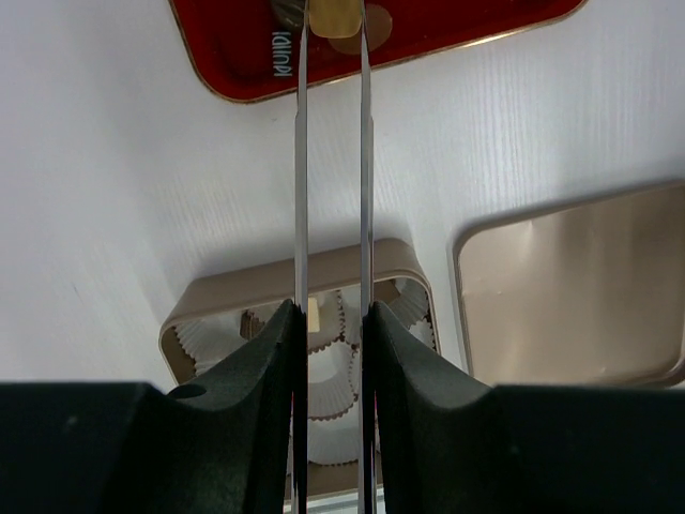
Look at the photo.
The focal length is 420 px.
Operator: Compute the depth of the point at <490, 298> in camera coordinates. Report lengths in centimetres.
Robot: 33.5
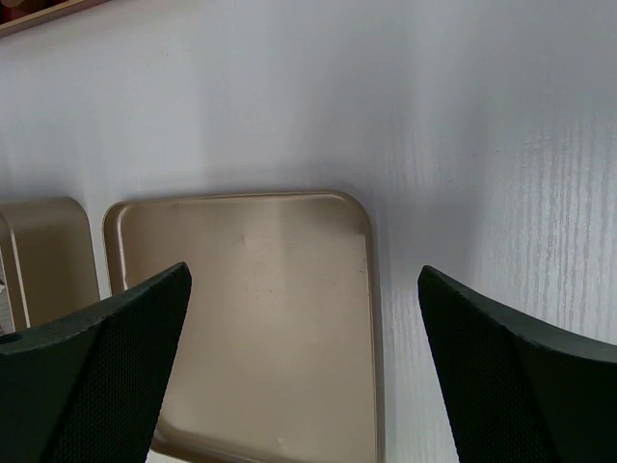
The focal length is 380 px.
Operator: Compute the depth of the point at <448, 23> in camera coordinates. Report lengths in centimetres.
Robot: 17.3
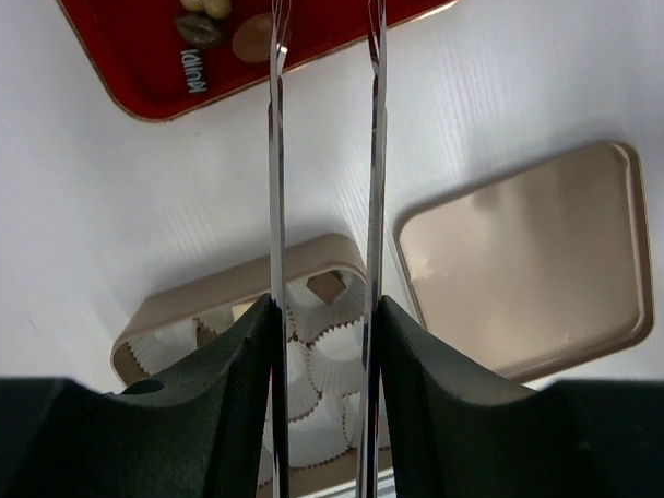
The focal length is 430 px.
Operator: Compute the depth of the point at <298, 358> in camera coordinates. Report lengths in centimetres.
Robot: 33.5
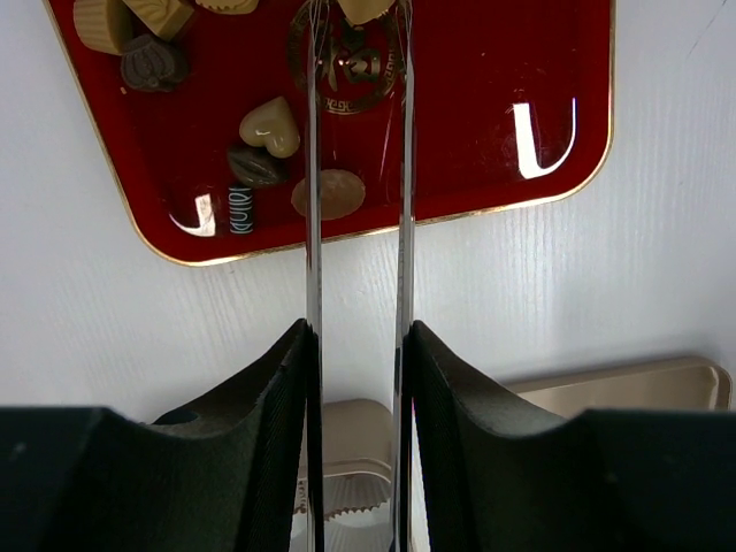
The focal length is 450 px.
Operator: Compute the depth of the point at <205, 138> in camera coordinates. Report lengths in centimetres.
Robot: 23.1
